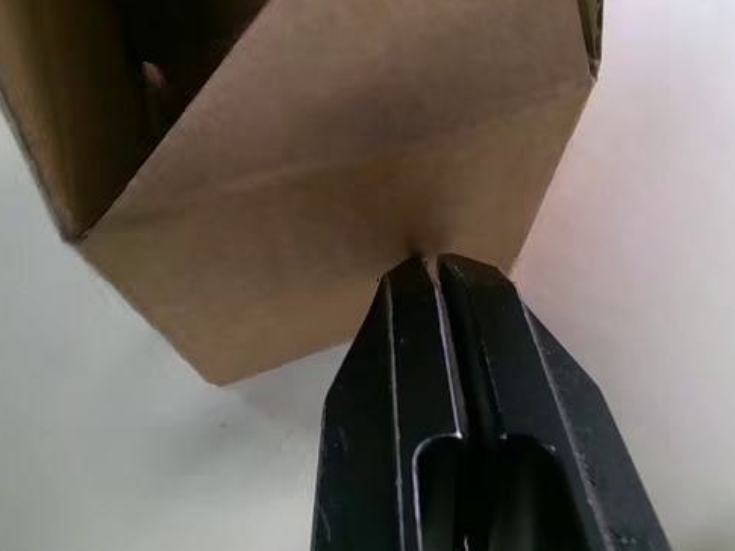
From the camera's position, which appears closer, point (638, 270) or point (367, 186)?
point (367, 186)

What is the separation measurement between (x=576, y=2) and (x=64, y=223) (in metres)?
0.064

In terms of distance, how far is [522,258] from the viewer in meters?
0.121

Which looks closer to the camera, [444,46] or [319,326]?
[444,46]

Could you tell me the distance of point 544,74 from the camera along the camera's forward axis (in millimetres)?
73

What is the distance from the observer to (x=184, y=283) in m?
0.081

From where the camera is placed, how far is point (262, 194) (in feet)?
0.234

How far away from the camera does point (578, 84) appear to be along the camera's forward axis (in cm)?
7.4

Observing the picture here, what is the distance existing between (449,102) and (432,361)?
31 millimetres

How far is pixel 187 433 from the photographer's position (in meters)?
0.110

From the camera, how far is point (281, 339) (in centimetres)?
10.7

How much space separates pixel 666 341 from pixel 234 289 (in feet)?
0.271

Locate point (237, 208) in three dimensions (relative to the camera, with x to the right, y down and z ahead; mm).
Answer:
(-16, -8, 72)

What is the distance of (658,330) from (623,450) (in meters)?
0.063

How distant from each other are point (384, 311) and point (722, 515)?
7.2 centimetres

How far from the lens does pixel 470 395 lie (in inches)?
2.58

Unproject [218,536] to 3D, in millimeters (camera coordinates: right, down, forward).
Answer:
(-25, 44, 103)

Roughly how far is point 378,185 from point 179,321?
36 mm

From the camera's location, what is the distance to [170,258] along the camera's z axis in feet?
0.246

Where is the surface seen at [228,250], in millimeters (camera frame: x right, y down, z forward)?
(-18, -3, 78)

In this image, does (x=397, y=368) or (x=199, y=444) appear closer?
(x=397, y=368)
